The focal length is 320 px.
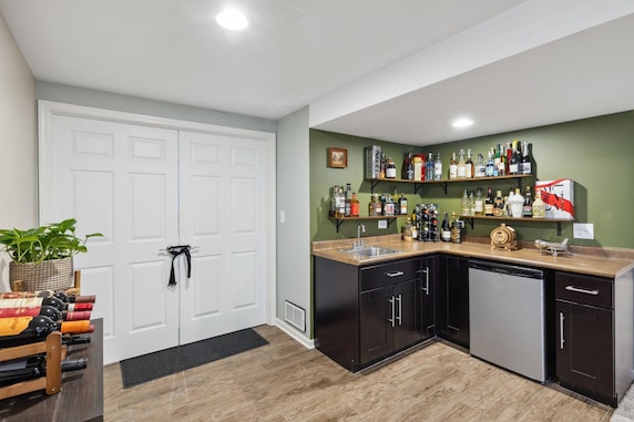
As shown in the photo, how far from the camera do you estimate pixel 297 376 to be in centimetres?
249

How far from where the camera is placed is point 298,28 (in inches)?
64.4

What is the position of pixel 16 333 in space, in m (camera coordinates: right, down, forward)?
(-0.76, 0.31, 0.79)

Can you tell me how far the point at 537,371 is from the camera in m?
2.40

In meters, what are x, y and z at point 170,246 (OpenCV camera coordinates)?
(-1.35, 0.32, 2.89)

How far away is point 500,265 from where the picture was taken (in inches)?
102

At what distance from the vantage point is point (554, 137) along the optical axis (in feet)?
9.39

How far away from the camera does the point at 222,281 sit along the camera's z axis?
321 centimetres

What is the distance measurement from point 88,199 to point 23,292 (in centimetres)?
169

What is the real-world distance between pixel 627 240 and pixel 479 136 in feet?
4.97

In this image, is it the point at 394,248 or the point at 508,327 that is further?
the point at 394,248

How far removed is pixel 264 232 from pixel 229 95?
146cm

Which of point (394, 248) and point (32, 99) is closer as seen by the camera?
point (32, 99)

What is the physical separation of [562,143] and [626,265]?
1.10 metres

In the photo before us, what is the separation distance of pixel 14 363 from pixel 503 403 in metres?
2.58

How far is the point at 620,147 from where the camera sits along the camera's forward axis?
2.49 meters

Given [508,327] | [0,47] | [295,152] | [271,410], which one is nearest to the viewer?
[0,47]

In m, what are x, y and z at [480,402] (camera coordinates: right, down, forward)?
(1.09, 1.27, 2.18)

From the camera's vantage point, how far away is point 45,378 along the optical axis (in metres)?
0.81

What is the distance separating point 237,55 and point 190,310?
2.32 m

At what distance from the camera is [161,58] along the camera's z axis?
1.94 metres

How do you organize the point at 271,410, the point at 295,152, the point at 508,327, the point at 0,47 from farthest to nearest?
the point at 295,152 > the point at 508,327 > the point at 271,410 > the point at 0,47

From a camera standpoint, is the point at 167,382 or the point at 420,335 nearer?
the point at 167,382
